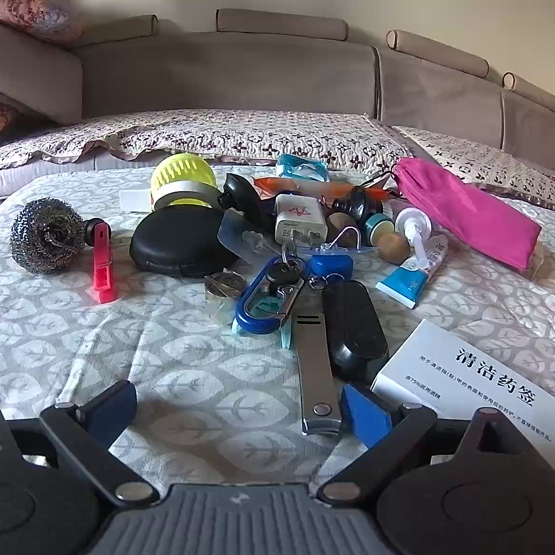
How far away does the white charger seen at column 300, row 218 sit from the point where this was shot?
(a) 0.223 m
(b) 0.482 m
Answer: a
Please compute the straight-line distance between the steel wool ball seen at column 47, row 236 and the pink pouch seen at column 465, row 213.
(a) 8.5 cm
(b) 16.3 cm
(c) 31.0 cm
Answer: c
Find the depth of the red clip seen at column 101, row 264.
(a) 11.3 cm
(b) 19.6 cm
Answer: b
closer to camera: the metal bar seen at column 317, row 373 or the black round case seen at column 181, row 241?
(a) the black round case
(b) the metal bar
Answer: b
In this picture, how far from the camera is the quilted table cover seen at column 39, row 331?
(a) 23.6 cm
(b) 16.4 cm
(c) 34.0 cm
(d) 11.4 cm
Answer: b
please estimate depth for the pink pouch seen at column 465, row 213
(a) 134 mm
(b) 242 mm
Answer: b
